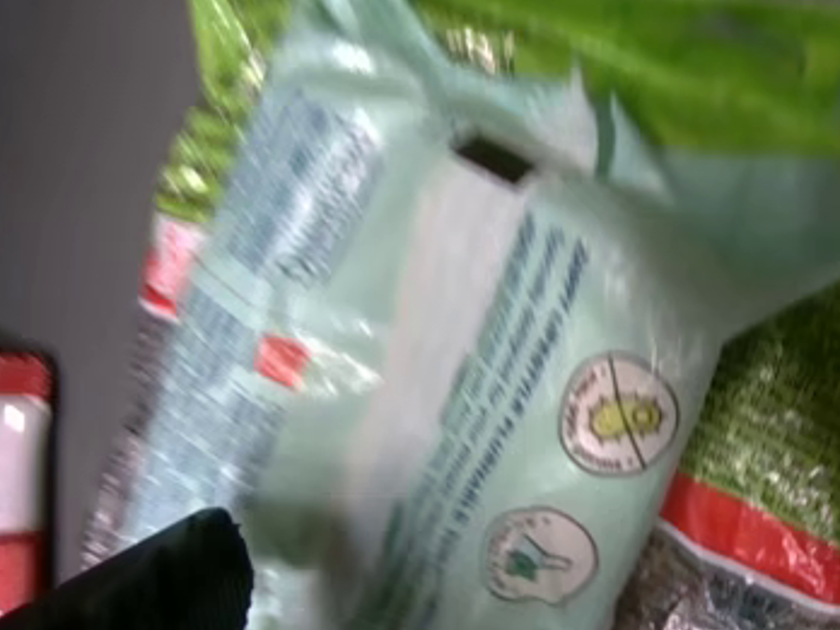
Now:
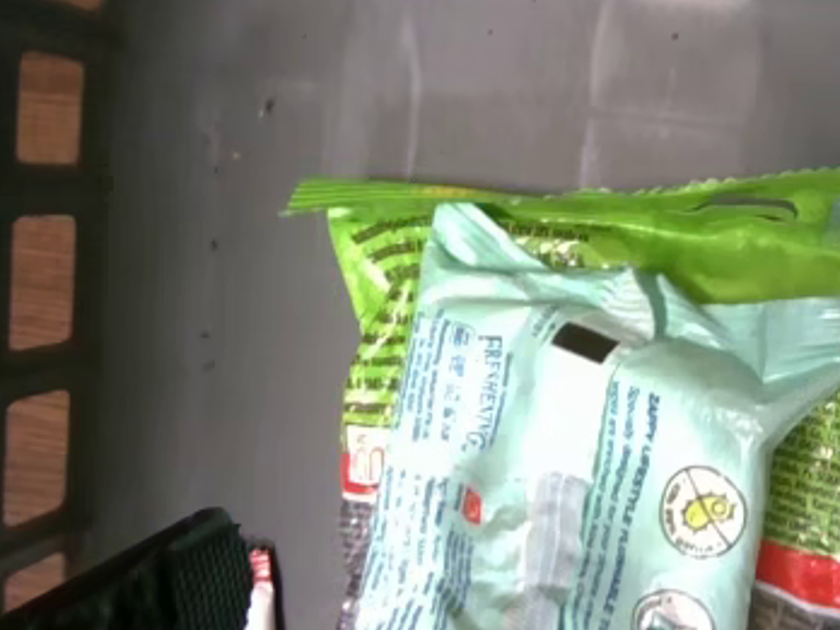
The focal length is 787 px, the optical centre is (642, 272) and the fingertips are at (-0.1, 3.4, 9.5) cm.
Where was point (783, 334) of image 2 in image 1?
[770, 205]
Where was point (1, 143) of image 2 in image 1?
out of view
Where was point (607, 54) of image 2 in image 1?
out of view
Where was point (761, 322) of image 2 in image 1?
[742, 185]
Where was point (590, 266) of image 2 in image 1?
[521, 73]
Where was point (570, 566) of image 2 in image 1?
[421, 452]
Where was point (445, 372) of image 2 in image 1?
[285, 167]
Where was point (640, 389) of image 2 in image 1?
[565, 237]
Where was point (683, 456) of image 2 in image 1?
[606, 338]
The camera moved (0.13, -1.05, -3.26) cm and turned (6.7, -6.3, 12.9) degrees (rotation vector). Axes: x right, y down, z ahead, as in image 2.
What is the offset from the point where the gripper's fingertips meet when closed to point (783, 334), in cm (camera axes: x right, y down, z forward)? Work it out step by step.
Match in image 1: (770, 205)
Lens distortion: small
With the camera's turn undone = (770, 205) rotated by (-6.7, 6.3, -12.9) degrees = (851, 259)
Shift in y = 259 − 334 = -75 px
Pixels from centre = 259 − 272 = -13 px
Depth = (focal length × move down − pixels from centre × move ahead) / shift = (787 × (-1.05) − (-13) × (-3.26)) / (-75) = (-826.35 − 42.38) / (-75) = -868.73 / (-75) = 11.6 cm
Right of the camera = (x − centre x) × depth / focal length = (783 − 642) × 11.6 / 787 = 2.1 cm
Down from the camera = (y − centre y) × depth / focal length = (334 − 272) × 11.6 / 787 = 0.9 cm
From the fingertips = (right, down, depth) − fingertips = (2.1, 0.9, 11.6) − (-0.1, 3.4, 9.5) = (2.2, -2.5, 2.1) cm
Between the fingers? no
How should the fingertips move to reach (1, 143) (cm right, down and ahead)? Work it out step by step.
Match in image 1: out of view, so can't triangulate
Estimated depth ≈ 14.3 cm
Right of the camera ≈ -11.8 cm
Down from the camera ≈ -2.4 cm
From the fingertips = (right, down, depth) − fingertips = (-11.8, -2.4, 14.3) − (-0.1, 3.4, 9.5) = (-11.7, -5.8, 4.8) cm
Between the fingers? no
